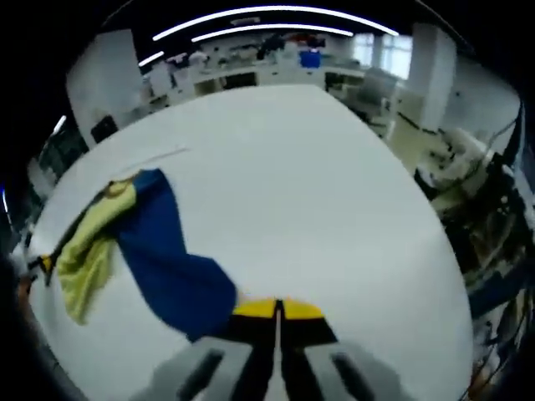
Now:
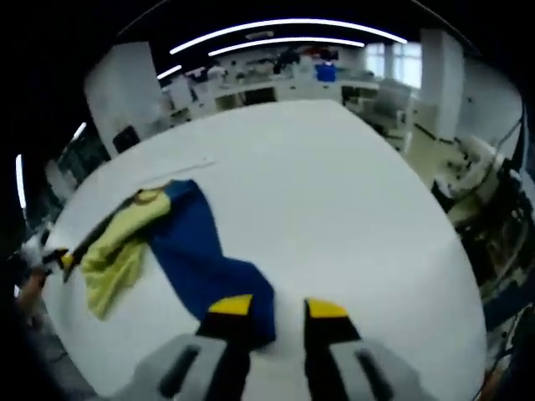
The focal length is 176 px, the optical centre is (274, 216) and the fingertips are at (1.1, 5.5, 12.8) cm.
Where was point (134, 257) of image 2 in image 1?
[102, 256]
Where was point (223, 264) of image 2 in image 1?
[186, 261]
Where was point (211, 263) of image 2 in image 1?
[175, 261]
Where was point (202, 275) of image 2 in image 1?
[165, 274]
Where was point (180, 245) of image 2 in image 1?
[144, 241]
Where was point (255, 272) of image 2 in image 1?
[216, 269]
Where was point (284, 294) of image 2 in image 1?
[249, 293]
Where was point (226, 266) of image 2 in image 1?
[189, 264]
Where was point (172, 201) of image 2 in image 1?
[138, 193]
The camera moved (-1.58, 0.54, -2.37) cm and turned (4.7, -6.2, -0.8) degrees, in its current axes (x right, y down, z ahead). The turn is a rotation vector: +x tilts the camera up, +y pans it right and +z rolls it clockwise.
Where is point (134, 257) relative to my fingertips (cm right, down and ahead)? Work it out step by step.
Same point in image 1: (102, 256)
Lens distortion: too large to triangulate
Depth by eye ≈ 20.6 cm
Right of the camera ≈ -22.2 cm
Down from the camera ≈ 6.5 cm
From the fingertips = (right, down, depth) − fingertips = (-22.2, 6.5, 20.6) − (1.1, 5.5, 12.8) = (-23.3, 1.0, 7.8) cm
Would closing now pinch that exact spot? no
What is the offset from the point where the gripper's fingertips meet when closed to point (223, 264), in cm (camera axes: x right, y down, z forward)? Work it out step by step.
Same point in image 1: (186, 261)
Lens distortion: too large to triangulate
Depth by eye ≈ 19.0 cm
Right of the camera ≈ -5.9 cm
Down from the camera ≈ 5.5 cm
From the fingertips = (right, down, depth) − fingertips = (-5.9, 5.5, 19.0) − (1.1, 5.5, 12.8) = (-7.0, 0.0, 6.2) cm
Would closing now pinch that exact spot? no
